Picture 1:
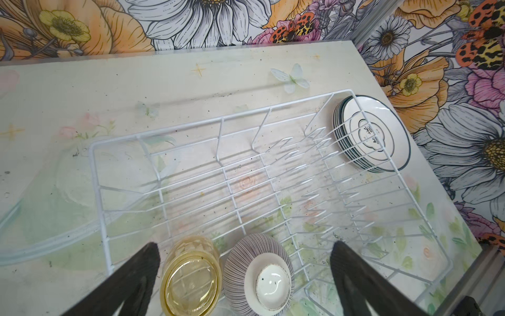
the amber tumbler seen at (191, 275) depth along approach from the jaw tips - 51 millimeters.
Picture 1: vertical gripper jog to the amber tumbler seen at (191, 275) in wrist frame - Down: 103 millimeters.
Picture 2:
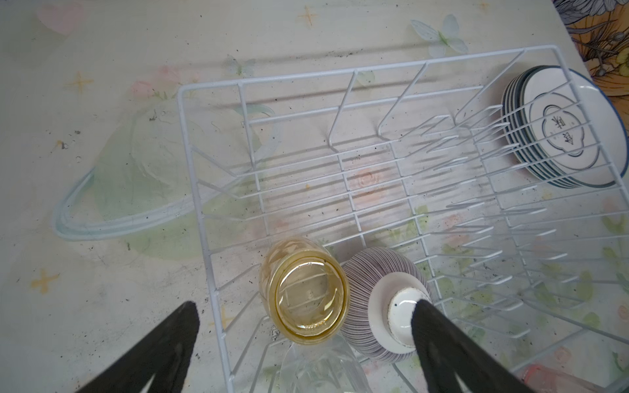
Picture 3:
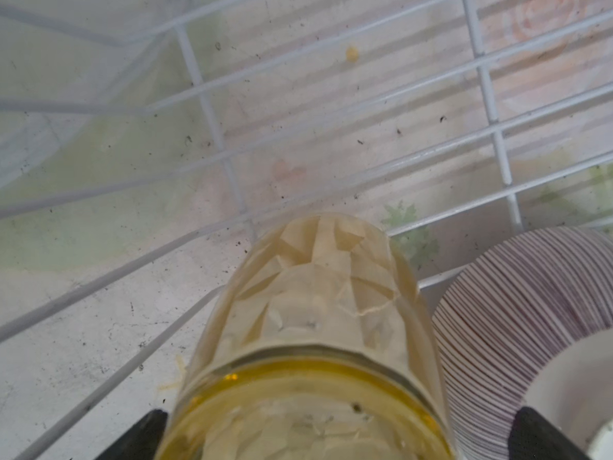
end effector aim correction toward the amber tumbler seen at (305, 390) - Left: 6 millimeters, up: 36 millimeters.
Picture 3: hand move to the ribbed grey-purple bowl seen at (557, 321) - Right: 73 millimeters, up: 11 millimeters, forward: 30 millimeters.
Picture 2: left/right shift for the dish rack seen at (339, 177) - Right: 50 millimeters.
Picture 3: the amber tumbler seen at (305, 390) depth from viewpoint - 62 millimeters.
